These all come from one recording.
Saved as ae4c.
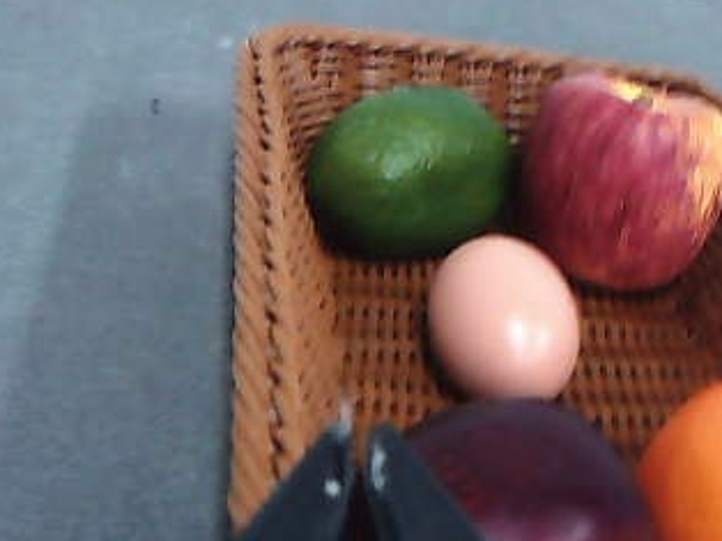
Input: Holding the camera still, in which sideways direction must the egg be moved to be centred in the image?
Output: left
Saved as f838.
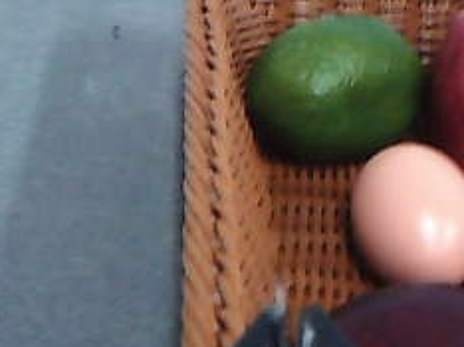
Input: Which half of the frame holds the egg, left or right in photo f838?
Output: right
